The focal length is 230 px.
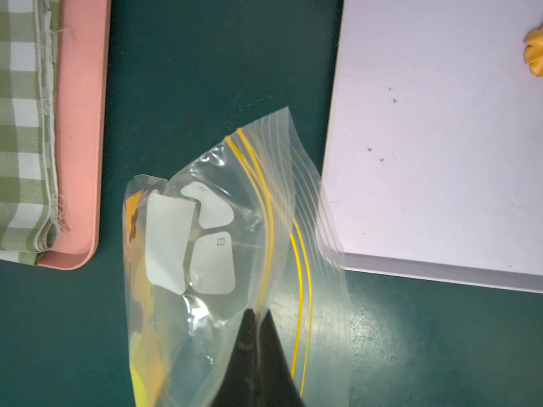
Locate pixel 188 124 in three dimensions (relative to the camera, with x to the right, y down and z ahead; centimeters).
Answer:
(-8.1, -7.2, 21.4)

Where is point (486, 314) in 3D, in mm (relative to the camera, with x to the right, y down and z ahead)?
(214, 104, 249)

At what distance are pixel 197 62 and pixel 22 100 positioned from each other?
170mm

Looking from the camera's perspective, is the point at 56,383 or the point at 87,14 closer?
the point at 87,14

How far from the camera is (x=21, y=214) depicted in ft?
0.691

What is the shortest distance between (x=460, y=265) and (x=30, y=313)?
45.8 cm

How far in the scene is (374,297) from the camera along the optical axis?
0.244 metres

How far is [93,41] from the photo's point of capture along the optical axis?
0.197 m

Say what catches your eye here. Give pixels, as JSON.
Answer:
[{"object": "clear resealable bag", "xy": [215, 247]}]

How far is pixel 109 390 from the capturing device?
25.8 cm

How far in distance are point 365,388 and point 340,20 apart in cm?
34.5

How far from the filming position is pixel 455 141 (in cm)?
21.9

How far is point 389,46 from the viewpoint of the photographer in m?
0.205

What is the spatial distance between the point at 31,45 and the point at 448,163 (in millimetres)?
399

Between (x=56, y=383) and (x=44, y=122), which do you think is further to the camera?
(x=56, y=383)

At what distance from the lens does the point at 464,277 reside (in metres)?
0.237

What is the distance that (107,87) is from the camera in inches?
8.15
